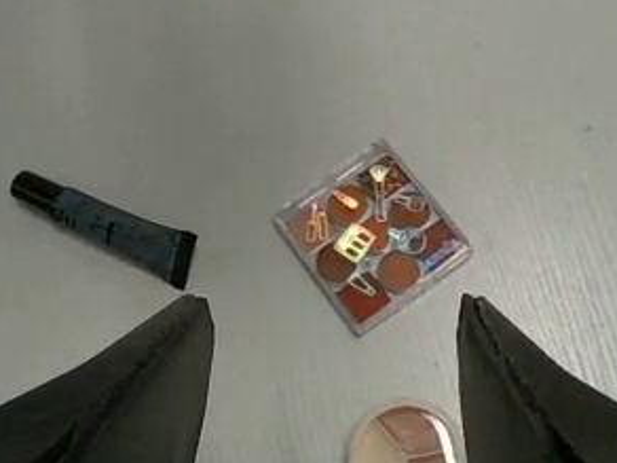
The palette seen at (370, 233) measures 67 mm across.
